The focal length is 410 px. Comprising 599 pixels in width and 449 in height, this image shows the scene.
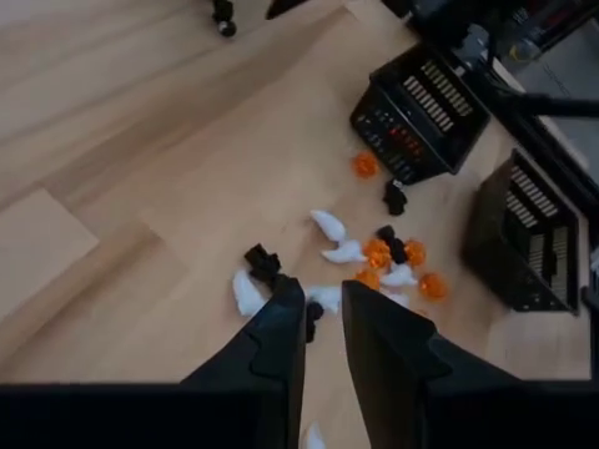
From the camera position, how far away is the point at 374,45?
0.49 metres

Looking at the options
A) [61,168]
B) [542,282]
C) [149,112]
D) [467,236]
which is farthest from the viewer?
[467,236]

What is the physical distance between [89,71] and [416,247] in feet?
0.91

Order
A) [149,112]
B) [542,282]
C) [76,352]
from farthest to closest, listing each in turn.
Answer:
[542,282], [149,112], [76,352]

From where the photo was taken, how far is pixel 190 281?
0.23m

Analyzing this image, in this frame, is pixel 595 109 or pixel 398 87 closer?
pixel 398 87

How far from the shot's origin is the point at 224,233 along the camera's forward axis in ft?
0.86

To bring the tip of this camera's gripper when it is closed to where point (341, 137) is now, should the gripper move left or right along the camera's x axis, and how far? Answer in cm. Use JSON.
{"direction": "right", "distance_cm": 3.0}

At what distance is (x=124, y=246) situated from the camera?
22.3 centimetres

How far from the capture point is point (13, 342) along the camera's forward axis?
0.18 meters

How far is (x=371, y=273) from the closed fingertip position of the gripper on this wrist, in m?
0.20

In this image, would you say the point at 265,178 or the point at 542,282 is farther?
the point at 542,282

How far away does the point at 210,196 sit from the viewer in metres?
0.27

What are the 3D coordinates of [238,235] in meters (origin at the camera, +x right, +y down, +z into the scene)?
(-0.040, 0.007, 0.267)

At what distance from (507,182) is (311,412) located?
298 mm

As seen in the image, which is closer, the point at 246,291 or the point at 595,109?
the point at 246,291

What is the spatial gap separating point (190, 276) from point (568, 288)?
1.156ft

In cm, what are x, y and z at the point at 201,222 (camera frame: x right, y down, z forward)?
(-6.2, -0.1, 25.6)

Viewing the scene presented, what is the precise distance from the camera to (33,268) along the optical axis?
0.635 feet

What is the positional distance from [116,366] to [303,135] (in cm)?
22.8

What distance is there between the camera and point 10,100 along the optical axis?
223mm

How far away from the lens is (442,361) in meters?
0.06

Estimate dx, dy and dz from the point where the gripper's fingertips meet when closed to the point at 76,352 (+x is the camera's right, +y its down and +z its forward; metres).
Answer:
(-0.114, 0.041, 0.079)

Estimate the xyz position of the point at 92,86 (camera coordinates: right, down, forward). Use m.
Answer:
(-0.132, -0.088, 0.255)

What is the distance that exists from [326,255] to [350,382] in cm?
8.8

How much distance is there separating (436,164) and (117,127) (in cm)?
25.3

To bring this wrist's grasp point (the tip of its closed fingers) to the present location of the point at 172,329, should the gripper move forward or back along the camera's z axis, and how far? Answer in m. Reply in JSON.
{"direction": "forward", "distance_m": 0.108}
